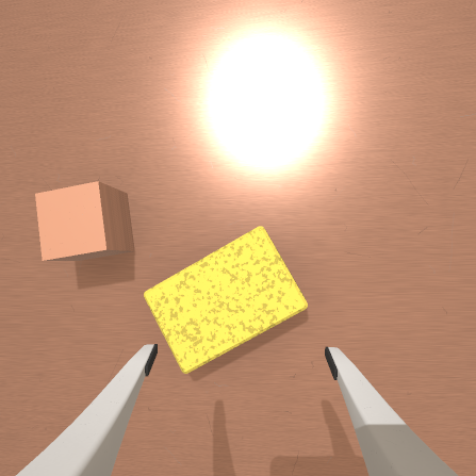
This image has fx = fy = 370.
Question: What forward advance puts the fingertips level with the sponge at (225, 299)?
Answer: It's 10.4cm.

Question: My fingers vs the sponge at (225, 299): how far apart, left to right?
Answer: That's 1.1cm left.

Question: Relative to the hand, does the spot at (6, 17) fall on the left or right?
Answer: Left, no doubt.

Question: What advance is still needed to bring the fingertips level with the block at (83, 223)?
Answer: Still 11.1cm.

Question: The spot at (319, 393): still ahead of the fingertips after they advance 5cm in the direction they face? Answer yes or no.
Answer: Yes.

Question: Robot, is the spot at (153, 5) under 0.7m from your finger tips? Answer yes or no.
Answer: Yes.

